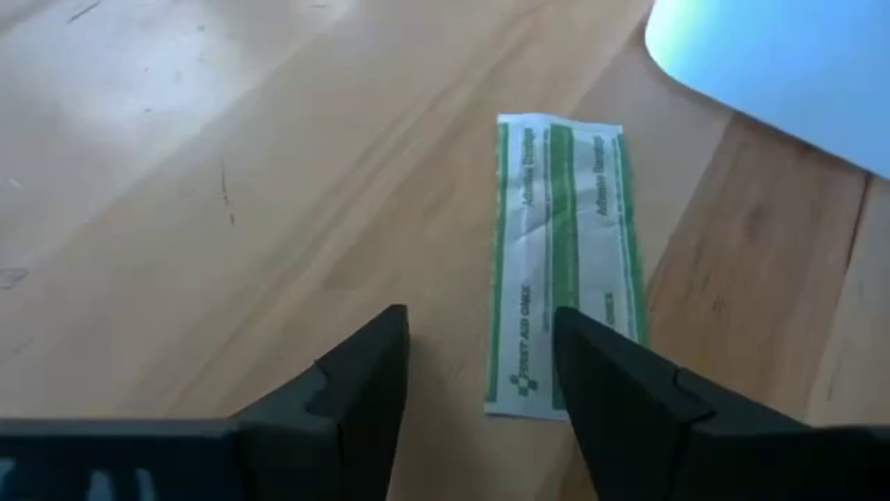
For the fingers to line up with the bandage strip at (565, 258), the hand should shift 0.020 meters right.
